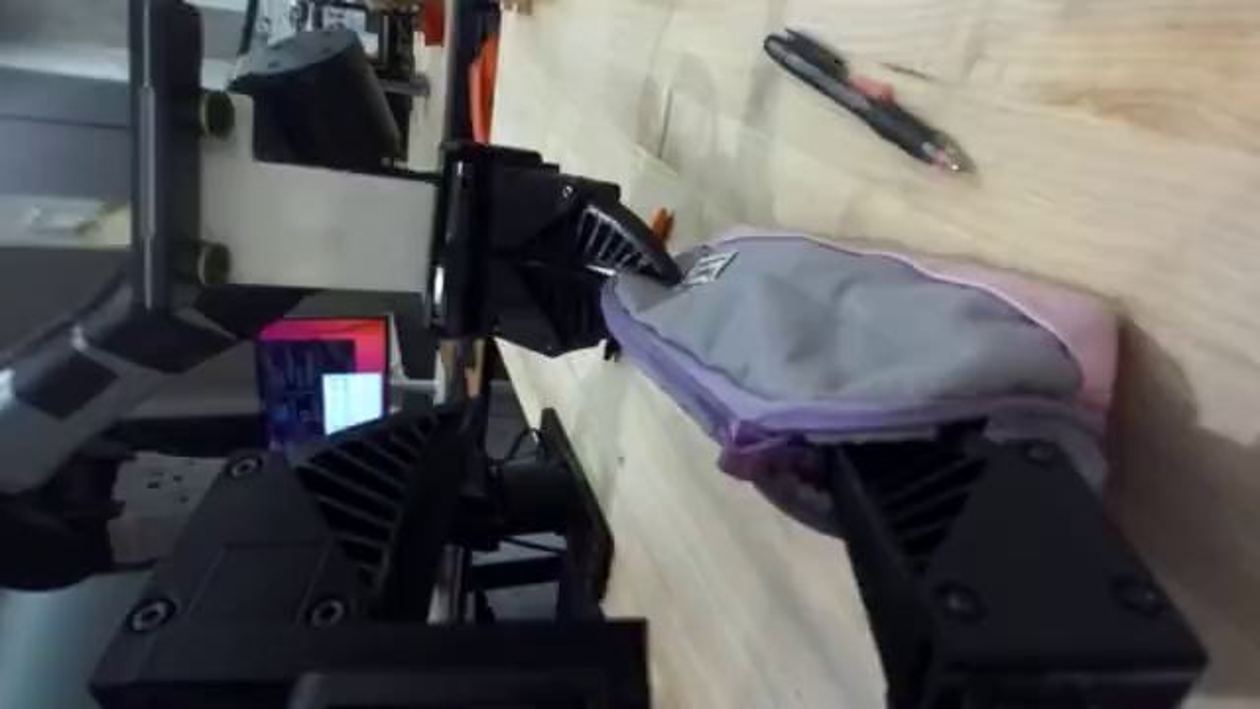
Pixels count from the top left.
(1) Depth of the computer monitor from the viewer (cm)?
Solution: 212.3
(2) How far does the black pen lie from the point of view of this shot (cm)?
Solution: 32.6
